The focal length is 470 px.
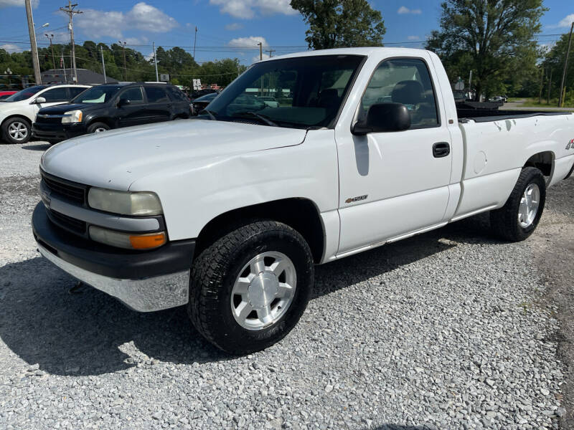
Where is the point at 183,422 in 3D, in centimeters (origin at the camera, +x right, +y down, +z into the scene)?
(-53, 106, 239)

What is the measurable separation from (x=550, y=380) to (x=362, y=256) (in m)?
2.20

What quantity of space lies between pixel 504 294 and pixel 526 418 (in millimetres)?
1604

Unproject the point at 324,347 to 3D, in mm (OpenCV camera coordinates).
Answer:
(247, 868, 3078)

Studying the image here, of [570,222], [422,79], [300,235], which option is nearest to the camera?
[300,235]

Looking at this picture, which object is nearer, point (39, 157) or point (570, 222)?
point (570, 222)

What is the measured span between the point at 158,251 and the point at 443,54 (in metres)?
46.1

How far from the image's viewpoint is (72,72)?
61.3m

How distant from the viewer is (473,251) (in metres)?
4.91

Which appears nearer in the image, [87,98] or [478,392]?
[478,392]

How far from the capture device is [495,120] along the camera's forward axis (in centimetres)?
440

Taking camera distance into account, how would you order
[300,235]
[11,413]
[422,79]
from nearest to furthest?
[11,413] < [300,235] < [422,79]

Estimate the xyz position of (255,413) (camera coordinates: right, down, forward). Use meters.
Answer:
(-0.16, 1.05, 2.46)

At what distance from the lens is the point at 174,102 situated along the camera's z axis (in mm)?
12680

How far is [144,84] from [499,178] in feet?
33.8

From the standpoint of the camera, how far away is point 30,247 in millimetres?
4750

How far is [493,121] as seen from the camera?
4.36 meters

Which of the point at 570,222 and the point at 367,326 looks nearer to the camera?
the point at 367,326

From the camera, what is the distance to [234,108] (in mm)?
3754

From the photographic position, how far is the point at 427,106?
3.83m

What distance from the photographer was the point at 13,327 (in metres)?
3.23

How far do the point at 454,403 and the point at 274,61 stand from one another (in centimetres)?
298

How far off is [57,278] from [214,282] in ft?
6.87
